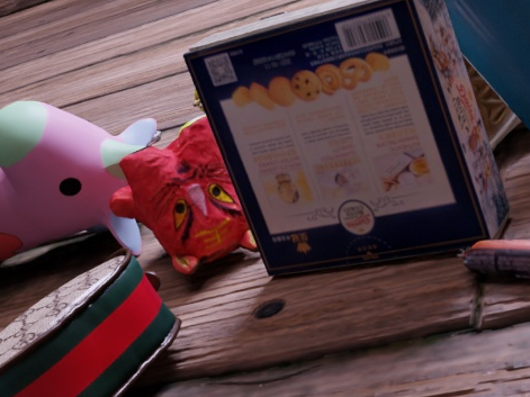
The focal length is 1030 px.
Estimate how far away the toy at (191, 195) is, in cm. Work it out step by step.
Endpoints: (143, 148), (192, 273)
Actual size: about 8.9 cm
Size in the image = sqrt((192 - 143)^2 + (273 - 148)^2) = 134 px
Distance = focal length * actual size / size in the image = 1030 * 8.9 / 134 = 68.4 cm
